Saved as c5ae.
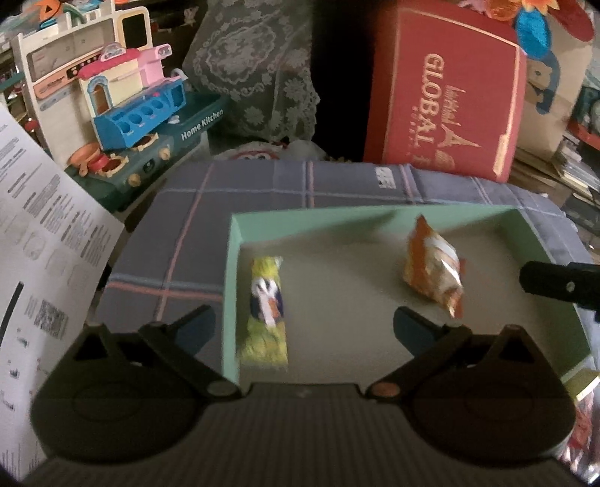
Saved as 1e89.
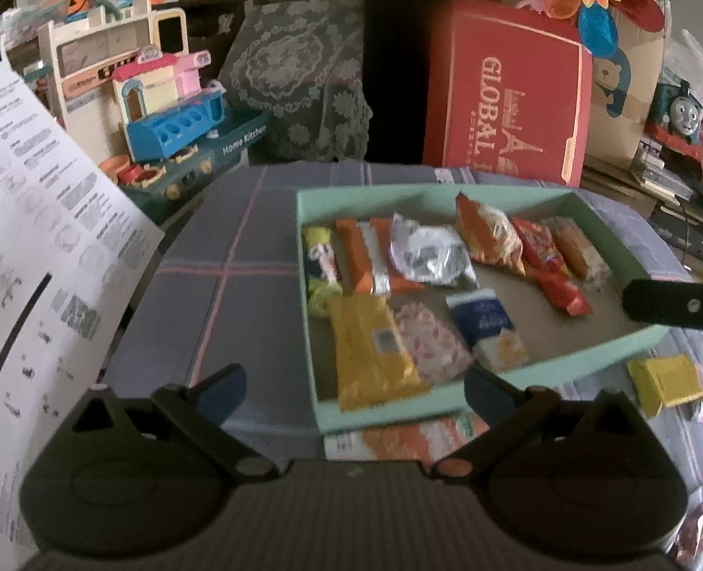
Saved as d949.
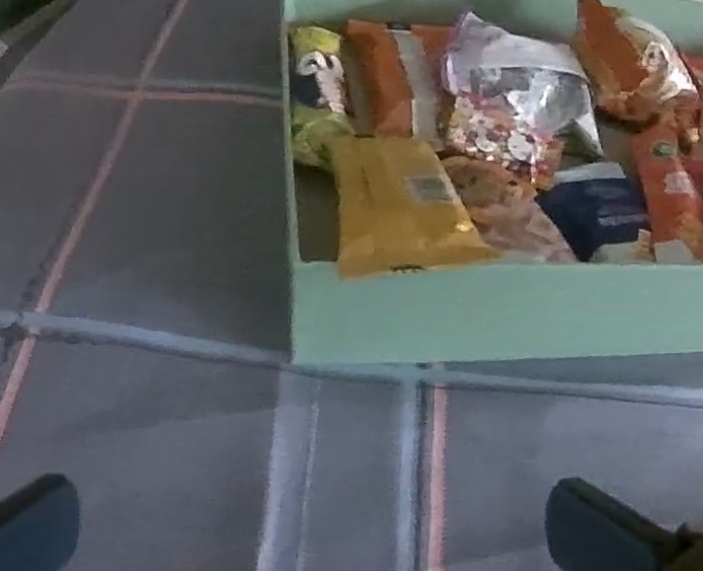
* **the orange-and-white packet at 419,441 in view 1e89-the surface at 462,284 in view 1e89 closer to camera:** the orange-and-white packet at 419,441 in view 1e89
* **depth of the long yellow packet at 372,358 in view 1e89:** 0.21 m
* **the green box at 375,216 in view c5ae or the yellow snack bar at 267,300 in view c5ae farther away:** the green box
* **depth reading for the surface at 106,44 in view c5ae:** 0.45 m
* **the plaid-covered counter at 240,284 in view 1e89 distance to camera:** 0.33 m
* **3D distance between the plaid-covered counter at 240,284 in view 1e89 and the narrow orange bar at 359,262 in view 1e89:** 0.12 m
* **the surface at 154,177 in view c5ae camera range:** 0.58 m
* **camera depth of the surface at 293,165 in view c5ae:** 0.44 m
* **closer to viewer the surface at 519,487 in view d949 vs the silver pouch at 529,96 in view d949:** the surface at 519,487 in view d949
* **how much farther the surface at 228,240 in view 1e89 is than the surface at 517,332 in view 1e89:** 0.09 m
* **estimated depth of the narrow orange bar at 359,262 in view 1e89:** 0.33 m
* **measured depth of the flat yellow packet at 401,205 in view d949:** 0.26 m
